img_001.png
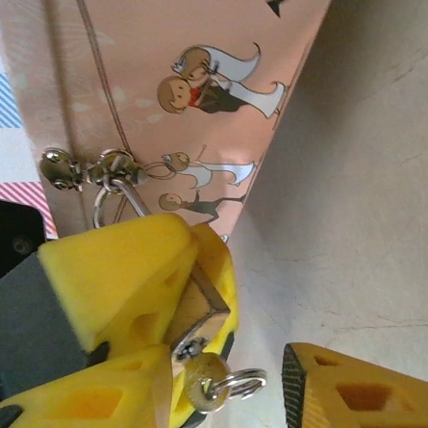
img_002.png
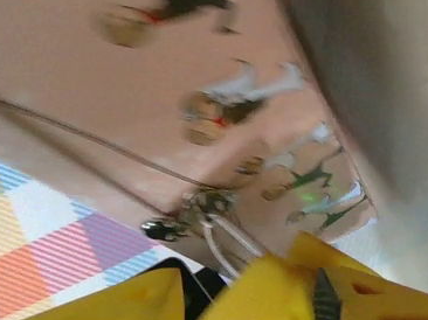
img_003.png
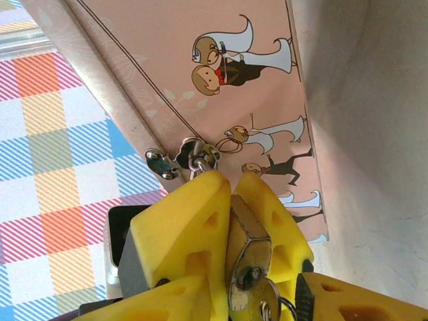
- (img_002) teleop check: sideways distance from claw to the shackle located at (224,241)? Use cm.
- For the shackle located at (224,241): 0.8 centimeters left.
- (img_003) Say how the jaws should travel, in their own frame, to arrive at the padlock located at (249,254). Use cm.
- About 0.1 centimeters left, 1.0 centimeters up and 0.4 centimeters forward.
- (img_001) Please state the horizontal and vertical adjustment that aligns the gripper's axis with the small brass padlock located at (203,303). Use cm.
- Jog 0.6 centimeters left and 0.9 centimeters up.
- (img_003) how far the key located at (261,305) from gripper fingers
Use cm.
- Around 0.8 centimeters to the key located at (261,305).
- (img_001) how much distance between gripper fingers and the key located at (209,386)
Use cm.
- The fingertips are 2.1 centimeters from the key located at (209,386).
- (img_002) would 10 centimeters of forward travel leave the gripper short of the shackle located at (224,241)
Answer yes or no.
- No.
